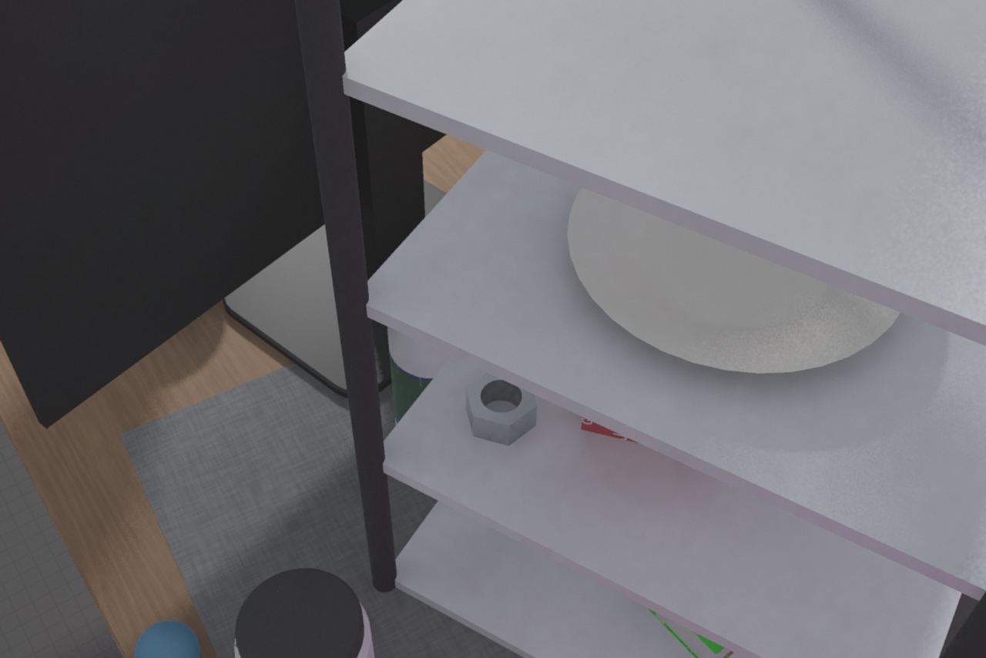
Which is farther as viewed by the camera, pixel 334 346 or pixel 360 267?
pixel 334 346

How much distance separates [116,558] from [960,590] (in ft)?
1.825

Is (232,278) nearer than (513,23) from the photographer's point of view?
No

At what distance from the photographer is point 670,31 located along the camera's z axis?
1.631 ft

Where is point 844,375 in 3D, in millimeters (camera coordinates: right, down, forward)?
(166, 22, 553)

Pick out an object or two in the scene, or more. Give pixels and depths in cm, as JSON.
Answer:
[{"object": "monitor", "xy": [178, 186], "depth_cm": 73.0}]

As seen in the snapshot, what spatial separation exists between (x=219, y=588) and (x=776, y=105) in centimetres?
51.5

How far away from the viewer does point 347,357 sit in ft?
1.983

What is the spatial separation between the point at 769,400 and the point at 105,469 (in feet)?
1.706

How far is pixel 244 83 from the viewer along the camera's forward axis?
73.0 centimetres

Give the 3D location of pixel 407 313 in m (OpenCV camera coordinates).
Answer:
(-0.042, -0.008, 0.575)

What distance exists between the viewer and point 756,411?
538 mm

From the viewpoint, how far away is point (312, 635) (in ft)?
2.149

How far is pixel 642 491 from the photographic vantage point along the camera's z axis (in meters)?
0.672

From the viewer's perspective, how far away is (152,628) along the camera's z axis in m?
0.733

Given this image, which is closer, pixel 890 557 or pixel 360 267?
pixel 890 557

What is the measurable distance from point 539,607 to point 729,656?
12.6cm

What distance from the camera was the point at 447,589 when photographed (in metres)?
0.783
